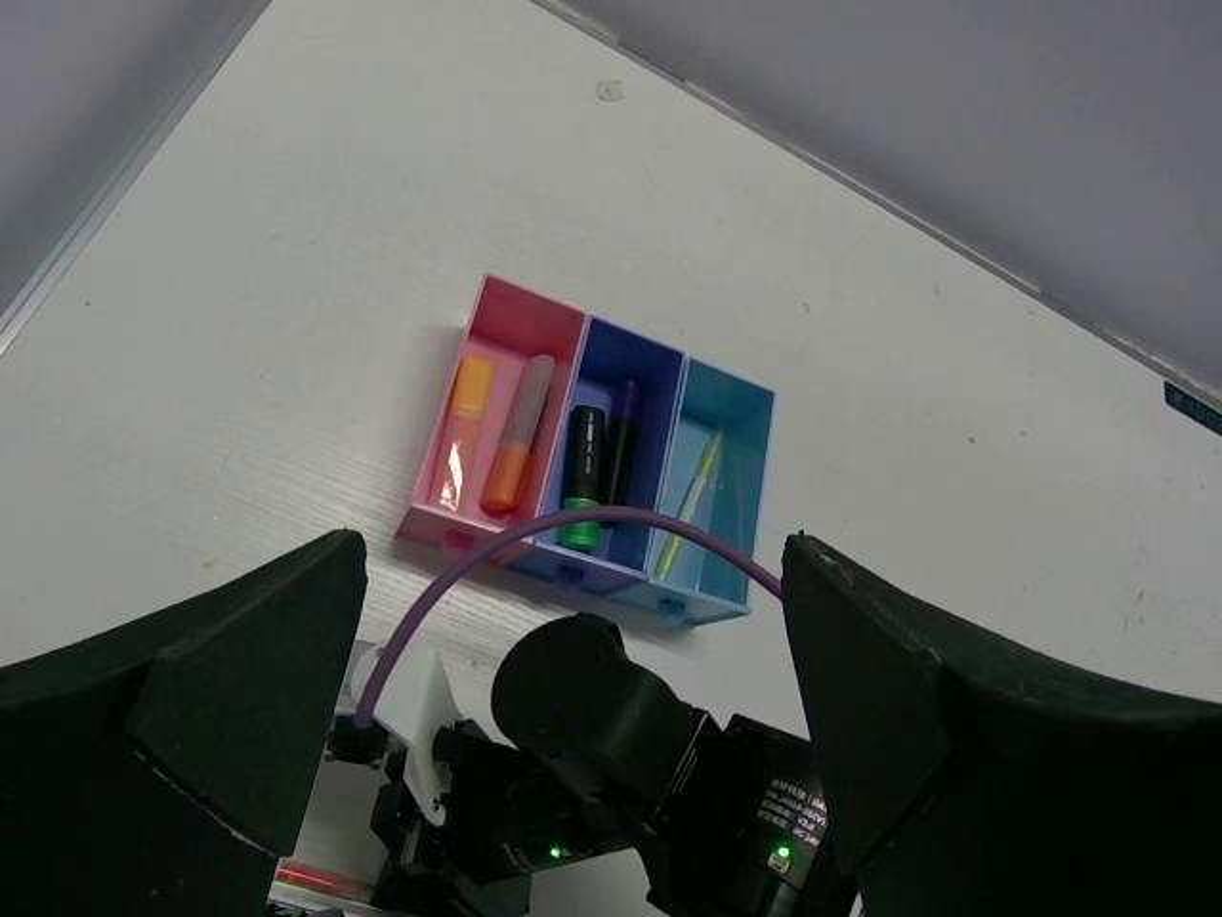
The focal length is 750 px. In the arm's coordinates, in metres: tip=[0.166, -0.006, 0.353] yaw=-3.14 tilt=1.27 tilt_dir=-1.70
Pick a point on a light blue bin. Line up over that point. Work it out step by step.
Light blue bin: pixel (749, 478)
Where the gripper would land: (361, 681)
Error right in the image ≈ 0.243 m
Error up in the image ≈ 0.145 m
Image right, in the arm's axes = (cos(yaw), sin(yaw)) = (cos(-3.14), sin(-3.14)) = (-1.000, -0.002)
Image up, in the arm's axes = (-sin(yaw), cos(yaw)) = (0.002, -1.000)
Move = error right × image right + error up × image up = 0.243 × (-1.000, -0.002) + 0.145 × (0.002, -1.000) = (-0.243, -0.145) m
Goal = tip + move = (0.166, -0.006) + (-0.243, -0.145) = (-0.077, -0.151) m
Distance to move = √((-0.243)² + (-0.145)²) = 0.283 m
Lined up to begin with (within 0.02 m)? 0.283 ≥ 0.02, so no
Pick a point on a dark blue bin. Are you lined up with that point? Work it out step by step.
Dark blue bin: pixel (648, 350)
Where the gripper would land: (361, 681)
Error right in the image ≈ 0.162 m
Error up in the image ≈ 0.227 m
Image right, in the arm's axes = (cos(yaw), sin(yaw)) = (cos(-3.14), sin(-3.14)) = (-1.000, -0.002)
Image up, in the arm's axes = (-sin(yaw), cos(yaw)) = (0.002, -1.000)
Move = error right × image right + error up × image up = 0.162 × (-1.000, -0.002) + 0.227 × (0.002, -1.000) = (-0.162, -0.227) m
Goal = tip + move = (0.166, -0.006) + (-0.162, -0.227) = (0.004, -0.233) m
Distance to move = √((-0.162)² + (-0.227)²) = 0.279 m
Lined up (within 0.02 m)? 0.279 ≥ 0.02, so no
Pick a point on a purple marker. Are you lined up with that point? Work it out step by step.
Purple marker: pixel (623, 430)
Where the gripper would land: (361, 681)
Error right in the image ≈ 0.159 m
Error up in the image ≈ 0.180 m
Image right, in the arm's axes = (cos(yaw), sin(yaw)) = (cos(-3.14), sin(-3.14)) = (-1.000, -0.002)
Image up, in the arm's axes = (-sin(yaw), cos(yaw)) = (0.002, -1.000)
Move = error right × image right + error up × image up = 0.159 × (-1.000, -0.002) + 0.180 × (0.002, -1.000) = (-0.159, -0.180) m
Goal = tip + move = (0.166, -0.006) + (-0.159, -0.180) = (0.007, -0.186) m
Distance to move = √((-0.159)² + (-0.180)²) = 0.240 m
Lined up (within 0.02 m)? 0.240 ≥ 0.02, so no
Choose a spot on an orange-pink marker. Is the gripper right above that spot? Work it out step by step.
Orange-pink marker: pixel (516, 440)
Where the gripper would land: (361, 681)
Error right in the image ≈ 0.082 m
Error up in the image ≈ 0.161 m
Image right, in the arm's axes = (cos(yaw), sin(yaw)) = (cos(-3.14), sin(-3.14)) = (-1.000, -0.002)
Image up, in the arm's axes = (-sin(yaw), cos(yaw)) = (0.002, -1.000)
Move = error right × image right + error up × image up = 0.082 × (-1.000, -0.002) + 0.161 × (0.002, -1.000) = (-0.082, -0.161) m
Goal = tip + move = (0.166, -0.006) + (-0.082, -0.161) = (0.084, -0.167) m
Distance to move = √((-0.082)² + (-0.161)²) = 0.181 m
Lined up (within 0.02 m)? 0.181 ≥ 0.02, so no
